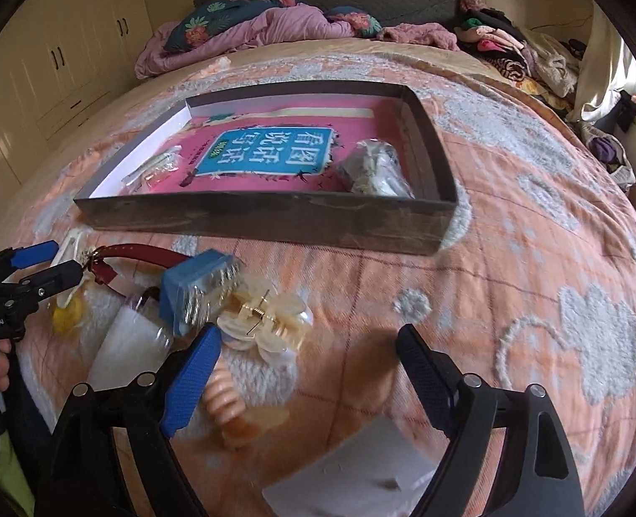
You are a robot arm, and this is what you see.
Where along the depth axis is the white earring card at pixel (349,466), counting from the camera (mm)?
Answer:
77
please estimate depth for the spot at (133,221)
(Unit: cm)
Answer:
15.9
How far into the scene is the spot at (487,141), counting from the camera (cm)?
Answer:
22.3
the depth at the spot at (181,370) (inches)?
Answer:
2.9
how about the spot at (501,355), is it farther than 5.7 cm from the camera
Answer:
yes
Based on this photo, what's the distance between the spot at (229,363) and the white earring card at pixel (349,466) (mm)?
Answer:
77
